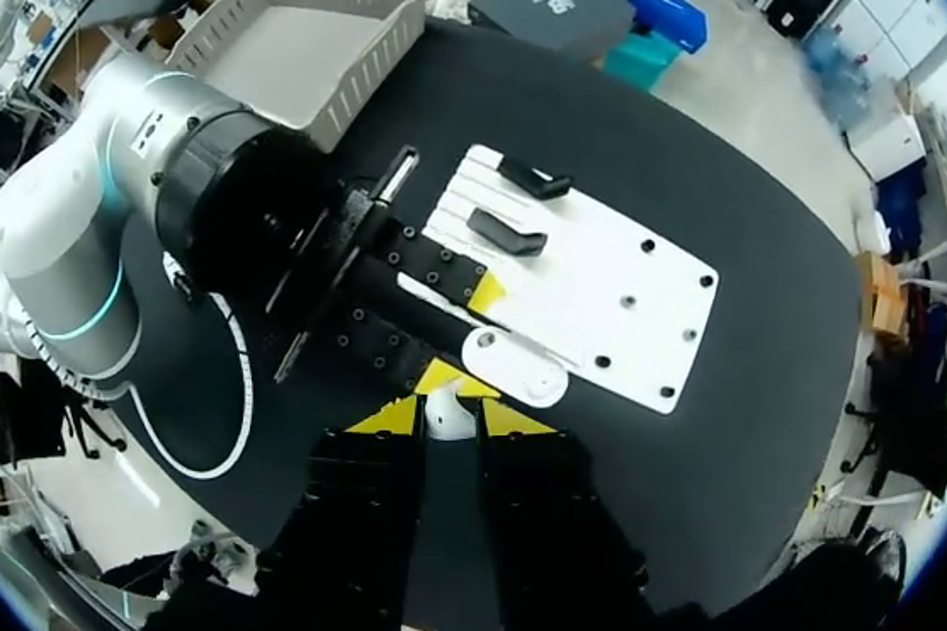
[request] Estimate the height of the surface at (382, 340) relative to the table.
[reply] 165mm
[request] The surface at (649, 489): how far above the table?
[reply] 0mm
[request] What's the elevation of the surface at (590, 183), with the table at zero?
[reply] 0mm
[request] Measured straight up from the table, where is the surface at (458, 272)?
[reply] 166mm
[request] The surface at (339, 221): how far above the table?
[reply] 174mm
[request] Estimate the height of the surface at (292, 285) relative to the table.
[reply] 174mm
